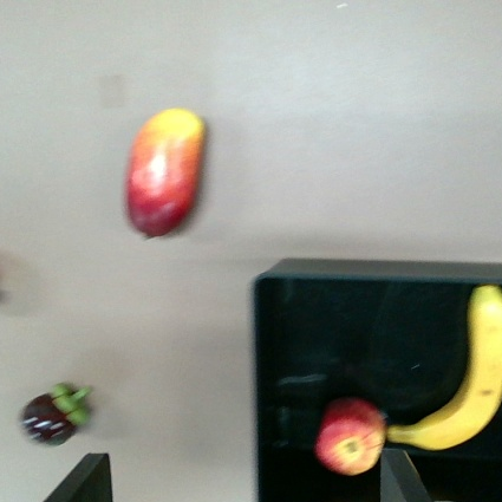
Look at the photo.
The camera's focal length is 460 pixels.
If a zoomed-in crop is centered on the oval red-yellow fruit at (168, 147) and I want it on the banana instead, which way do I slide the crop, right or left?
Right

If I crop a thin strip at a time from the left side, which of the oval red-yellow fruit at (168, 147) or the banana stays in the picture longer?
The banana

